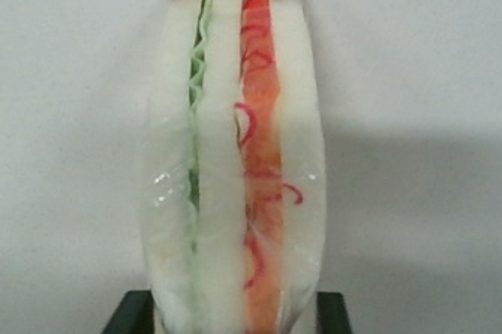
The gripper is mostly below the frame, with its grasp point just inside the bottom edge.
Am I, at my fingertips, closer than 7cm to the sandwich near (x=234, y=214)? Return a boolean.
true

